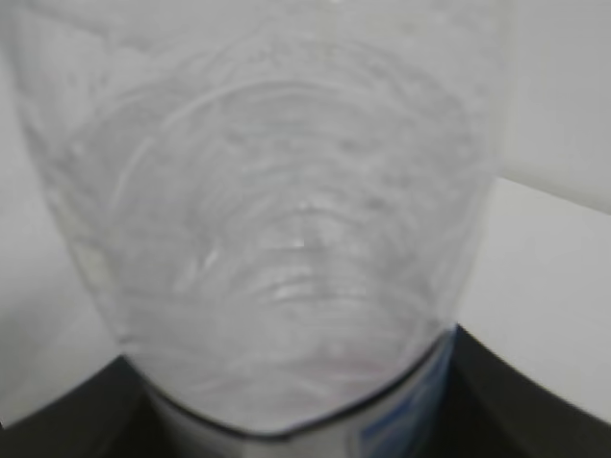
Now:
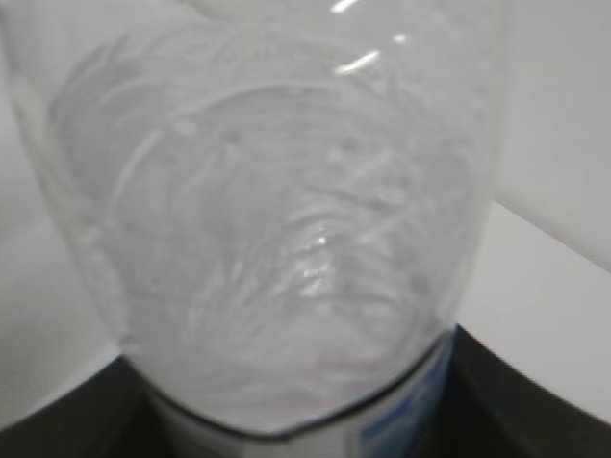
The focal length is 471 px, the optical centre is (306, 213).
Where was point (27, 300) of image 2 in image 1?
hidden
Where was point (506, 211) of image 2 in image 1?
[566, 199]
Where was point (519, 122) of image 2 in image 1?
[552, 105]
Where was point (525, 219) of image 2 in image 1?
[590, 204]
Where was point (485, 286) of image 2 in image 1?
[559, 291]
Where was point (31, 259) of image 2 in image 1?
[83, 366]
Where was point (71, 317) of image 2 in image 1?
hidden
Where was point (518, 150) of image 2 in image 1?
[560, 134]
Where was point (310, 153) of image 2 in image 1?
[329, 198]
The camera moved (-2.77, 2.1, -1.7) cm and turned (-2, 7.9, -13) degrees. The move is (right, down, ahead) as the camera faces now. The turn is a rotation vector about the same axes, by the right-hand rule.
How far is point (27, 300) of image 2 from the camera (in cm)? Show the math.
Same point in image 1: hidden, so can't triangulate
Depth ~ 29.4 cm
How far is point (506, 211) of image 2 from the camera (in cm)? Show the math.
Same point in image 1: (566, 199)
Lens distortion: small
Corrected for the turn = (566, 199) rotated by (2, -7.9, 13) degrees = (486, 232)
Shift in y = 232 - 211 = 21 px
Pixels from centre = 232 - 213 = 19 px
Depth = (focal length * move down - pixels from centre * move ahead) / shift = (471 * 2.1 - 19 * (-1.7)) / 21 = (989.1 - (-32.3)) / 21 = 1021.4 / 21 = 48.6 cm
